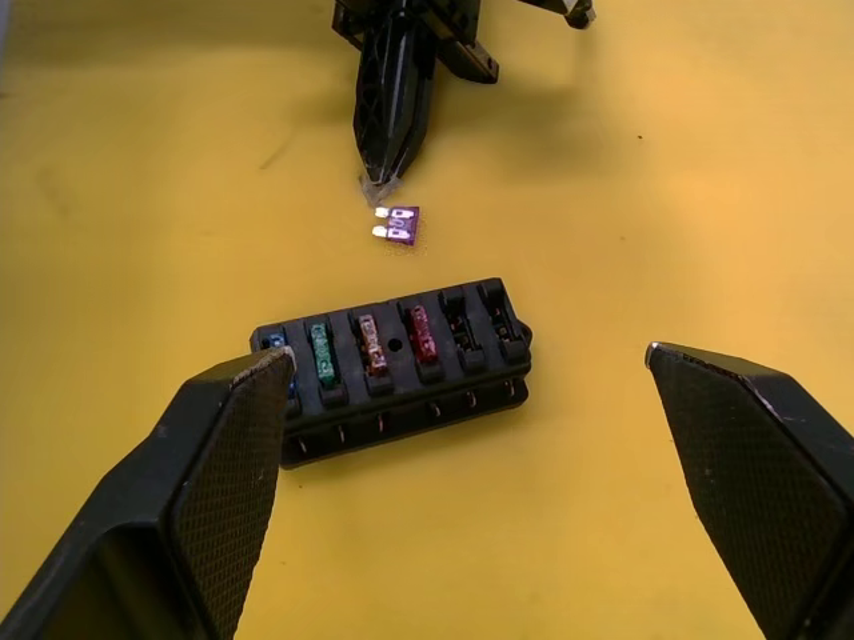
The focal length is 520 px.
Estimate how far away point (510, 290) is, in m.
0.222
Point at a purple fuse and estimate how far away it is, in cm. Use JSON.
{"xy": [398, 230], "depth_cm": 22.3}
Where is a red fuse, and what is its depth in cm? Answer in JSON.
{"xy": [422, 340], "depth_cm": 17.3}
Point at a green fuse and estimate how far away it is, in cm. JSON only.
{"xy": [327, 376], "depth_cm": 16.2}
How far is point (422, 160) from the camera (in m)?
0.245
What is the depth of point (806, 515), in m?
0.062
